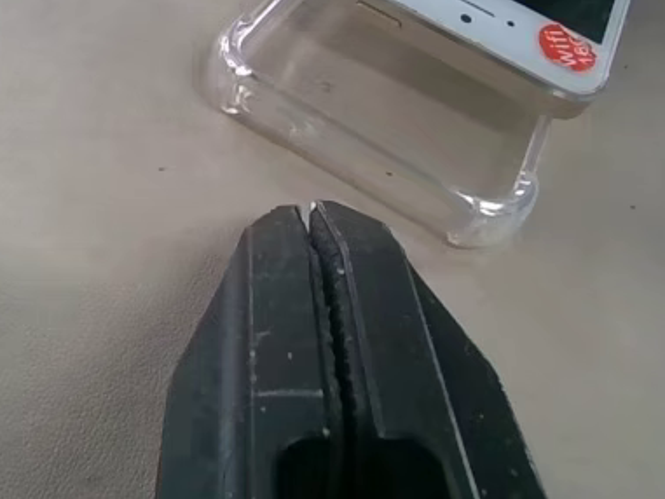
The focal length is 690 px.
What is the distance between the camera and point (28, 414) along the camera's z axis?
0.082m

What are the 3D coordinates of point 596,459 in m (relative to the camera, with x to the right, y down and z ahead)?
(0.038, 0.031, 0.108)

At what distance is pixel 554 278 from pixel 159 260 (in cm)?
6.7

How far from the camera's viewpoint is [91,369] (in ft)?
0.287

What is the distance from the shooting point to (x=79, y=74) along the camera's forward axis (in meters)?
0.111

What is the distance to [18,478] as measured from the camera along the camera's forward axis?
79 millimetres

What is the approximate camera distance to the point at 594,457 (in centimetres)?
10.8

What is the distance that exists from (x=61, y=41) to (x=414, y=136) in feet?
0.215

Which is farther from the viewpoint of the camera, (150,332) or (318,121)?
(318,121)

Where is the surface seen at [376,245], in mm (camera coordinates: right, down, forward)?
(5, -1, 89)

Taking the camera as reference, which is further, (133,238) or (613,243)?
(613,243)

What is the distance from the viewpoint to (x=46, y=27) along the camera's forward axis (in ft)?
0.375

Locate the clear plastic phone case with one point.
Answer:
(360,121)

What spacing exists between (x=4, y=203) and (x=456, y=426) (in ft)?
0.230

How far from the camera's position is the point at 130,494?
0.269 feet

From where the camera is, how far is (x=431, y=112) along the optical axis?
0.133m

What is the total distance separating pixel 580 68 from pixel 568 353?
50 mm

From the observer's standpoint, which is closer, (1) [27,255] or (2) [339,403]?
(2) [339,403]
